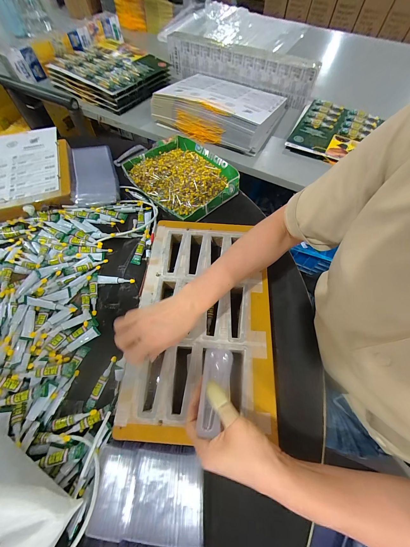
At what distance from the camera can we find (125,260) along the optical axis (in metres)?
0.47

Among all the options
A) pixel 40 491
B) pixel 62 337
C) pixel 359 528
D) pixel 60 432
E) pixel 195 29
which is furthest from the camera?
pixel 195 29

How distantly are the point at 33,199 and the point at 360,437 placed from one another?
0.80 meters

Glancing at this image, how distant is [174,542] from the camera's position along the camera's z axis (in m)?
0.27

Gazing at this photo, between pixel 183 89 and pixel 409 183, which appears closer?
pixel 409 183

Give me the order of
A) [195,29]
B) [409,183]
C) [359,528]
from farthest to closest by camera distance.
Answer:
[195,29] > [359,528] > [409,183]

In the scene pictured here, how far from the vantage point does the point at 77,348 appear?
37.9cm

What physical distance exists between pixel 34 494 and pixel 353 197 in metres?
0.47

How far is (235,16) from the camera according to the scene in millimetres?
1305

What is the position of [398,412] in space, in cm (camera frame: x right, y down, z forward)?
(16.9, 12.1, 19.3)

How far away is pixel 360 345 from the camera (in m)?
0.22

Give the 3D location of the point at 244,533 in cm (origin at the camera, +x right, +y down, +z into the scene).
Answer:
(5.7, 37.4, 31.8)

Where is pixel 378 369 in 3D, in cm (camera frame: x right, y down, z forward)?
(16.2, 9.0, 20.6)

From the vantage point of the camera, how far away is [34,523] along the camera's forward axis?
227mm

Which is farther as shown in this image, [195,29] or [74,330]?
[195,29]

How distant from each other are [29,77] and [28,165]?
490 mm

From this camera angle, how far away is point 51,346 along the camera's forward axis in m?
0.36

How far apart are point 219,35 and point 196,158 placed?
1.18 metres

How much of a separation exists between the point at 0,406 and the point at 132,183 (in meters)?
0.49

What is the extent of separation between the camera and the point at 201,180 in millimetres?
554

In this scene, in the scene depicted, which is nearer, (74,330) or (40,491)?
(40,491)

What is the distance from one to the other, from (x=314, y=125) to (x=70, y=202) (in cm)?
77.5

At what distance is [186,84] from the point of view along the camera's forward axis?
71.1 cm
